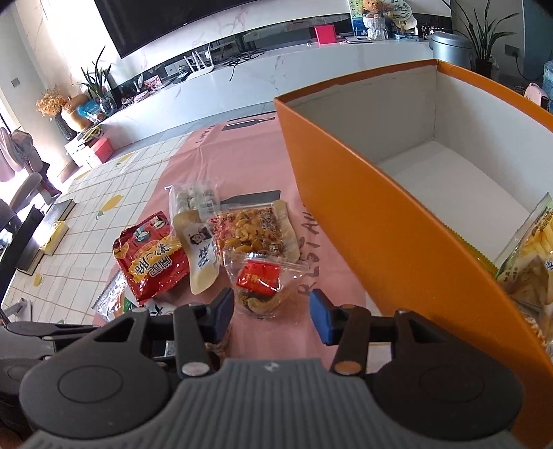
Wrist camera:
How far into the scene is point (64, 282), counting from the camera? -> About 0.296 m.
Guess how far point (291, 100) is from the lens. -> About 0.186 m.
Point (321, 91) or point (294, 229): which one is nearer the camera? -> Point (321, 91).
Which is more close to camera, point (300, 119) or point (332, 231)? -> Point (300, 119).
Say the depth of point (409, 349). -> About 0.061 m.
What is the true 3D distance from point (291, 100) to point (64, 282)? -> About 0.393 m.
